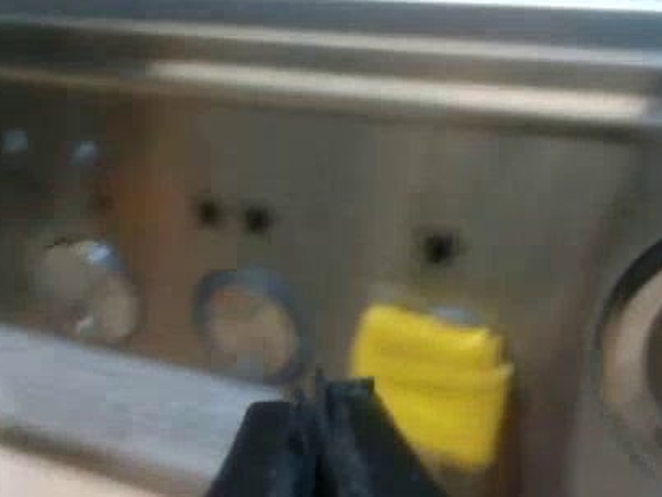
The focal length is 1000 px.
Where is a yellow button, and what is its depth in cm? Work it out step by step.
Pixel: (429, 380)
Endpoints: (351, 369), (506, 408)
Apparent span = √((506 - 351)² + (408 - 369)²) = 160 px
Real span ≈ 2.1 cm
Depth = focal length × real span / apparent span = 1000 × 2.1 / 160 = 13.1 cm
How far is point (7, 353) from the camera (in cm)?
17.4
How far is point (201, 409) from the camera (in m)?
0.160
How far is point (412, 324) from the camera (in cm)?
12.9
